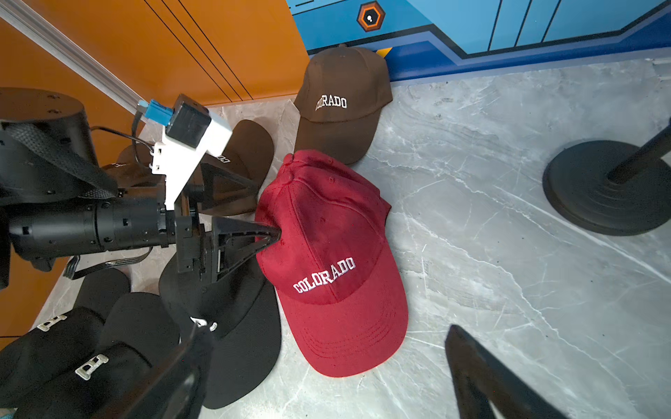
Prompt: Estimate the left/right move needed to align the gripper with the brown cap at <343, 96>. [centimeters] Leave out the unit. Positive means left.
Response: -2.3

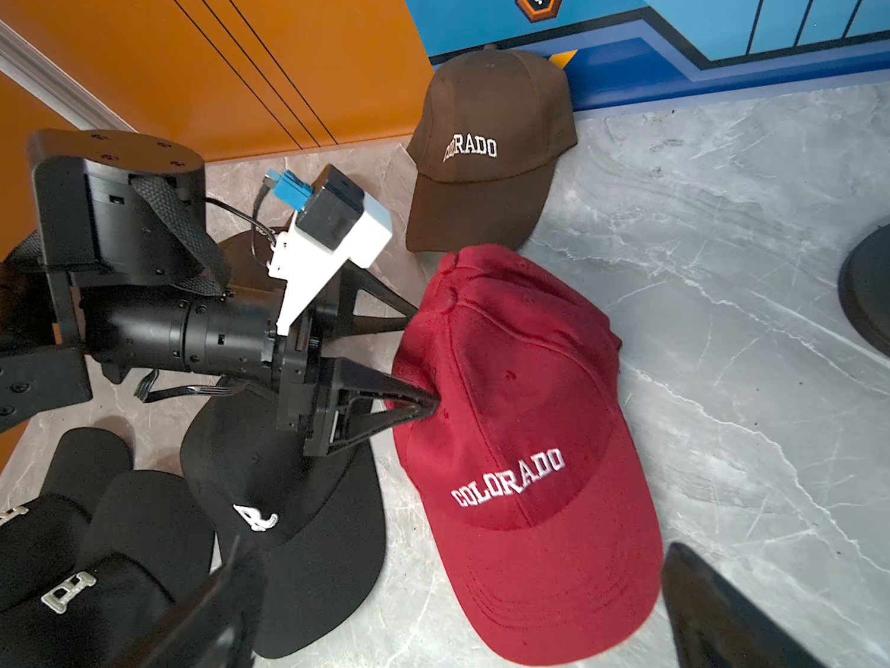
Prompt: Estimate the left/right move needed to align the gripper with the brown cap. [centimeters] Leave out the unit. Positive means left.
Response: -3.0

